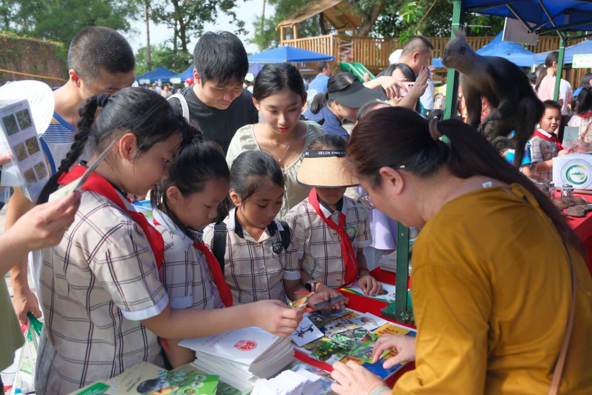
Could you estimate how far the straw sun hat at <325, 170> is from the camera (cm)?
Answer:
262.0 cm
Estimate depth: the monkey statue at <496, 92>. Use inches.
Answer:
92.1 in
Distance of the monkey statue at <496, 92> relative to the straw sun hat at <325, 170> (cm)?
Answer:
70.9 cm
